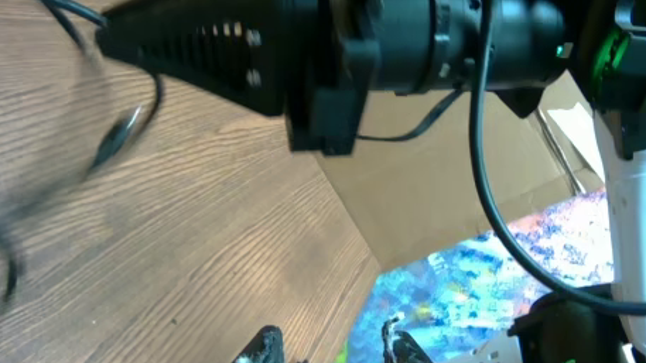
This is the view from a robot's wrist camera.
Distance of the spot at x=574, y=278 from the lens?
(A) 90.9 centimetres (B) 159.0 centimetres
A
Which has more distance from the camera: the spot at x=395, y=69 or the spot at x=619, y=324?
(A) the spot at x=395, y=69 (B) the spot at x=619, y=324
B
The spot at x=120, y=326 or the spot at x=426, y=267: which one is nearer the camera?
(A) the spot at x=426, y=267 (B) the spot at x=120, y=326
B
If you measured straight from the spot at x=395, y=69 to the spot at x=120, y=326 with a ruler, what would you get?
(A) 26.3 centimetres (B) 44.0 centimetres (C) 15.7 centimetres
B
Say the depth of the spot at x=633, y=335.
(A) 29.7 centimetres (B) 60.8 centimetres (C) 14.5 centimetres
A
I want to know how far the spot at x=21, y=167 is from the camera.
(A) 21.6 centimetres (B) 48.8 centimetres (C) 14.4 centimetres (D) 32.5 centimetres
B
